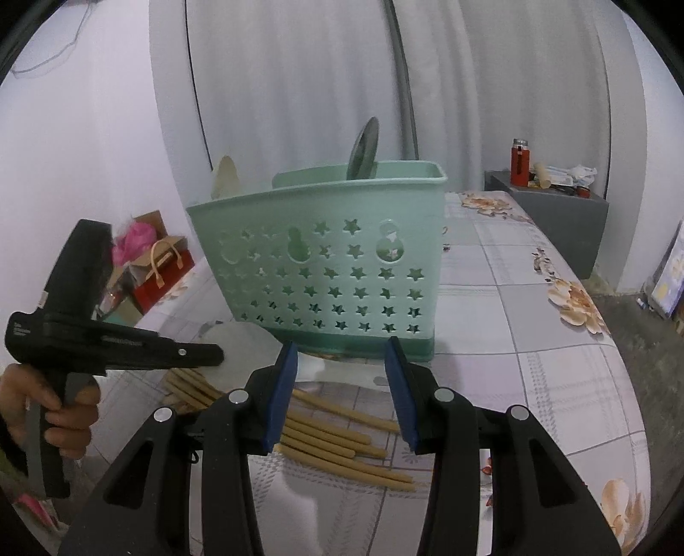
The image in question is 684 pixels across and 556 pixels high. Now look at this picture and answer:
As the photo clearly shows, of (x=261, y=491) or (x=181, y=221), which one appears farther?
(x=181, y=221)

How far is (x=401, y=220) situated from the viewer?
141 mm

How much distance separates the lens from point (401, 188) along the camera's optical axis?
0.13 metres

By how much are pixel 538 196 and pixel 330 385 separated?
3.316 feet

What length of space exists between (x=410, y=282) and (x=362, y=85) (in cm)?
103.8

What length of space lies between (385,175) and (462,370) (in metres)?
0.16

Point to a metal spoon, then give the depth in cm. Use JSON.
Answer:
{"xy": [364, 148], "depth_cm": 15.1}

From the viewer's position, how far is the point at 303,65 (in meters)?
0.83

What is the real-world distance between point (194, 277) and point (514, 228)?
1.760ft

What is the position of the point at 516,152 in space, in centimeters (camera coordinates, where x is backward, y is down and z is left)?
(-75.0, -49.7, -67.8)

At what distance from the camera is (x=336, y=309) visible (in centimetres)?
19.7

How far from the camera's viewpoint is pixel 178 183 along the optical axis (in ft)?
3.20

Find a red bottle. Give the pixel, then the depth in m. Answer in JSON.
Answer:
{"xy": [520, 163], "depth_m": 0.759}

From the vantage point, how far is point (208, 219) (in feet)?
0.56

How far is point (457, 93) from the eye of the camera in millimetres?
750

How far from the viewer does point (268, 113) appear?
990 millimetres

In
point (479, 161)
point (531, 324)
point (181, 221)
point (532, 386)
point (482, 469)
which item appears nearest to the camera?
point (482, 469)

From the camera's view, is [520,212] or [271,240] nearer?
[271,240]

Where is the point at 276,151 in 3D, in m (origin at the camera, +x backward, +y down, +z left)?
(-1.094, -0.610, 0.294)

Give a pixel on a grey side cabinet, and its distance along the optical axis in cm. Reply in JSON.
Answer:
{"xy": [556, 210], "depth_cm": 74.2}

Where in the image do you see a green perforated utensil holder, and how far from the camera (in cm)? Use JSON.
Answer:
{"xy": [325, 265], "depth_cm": 17.3}
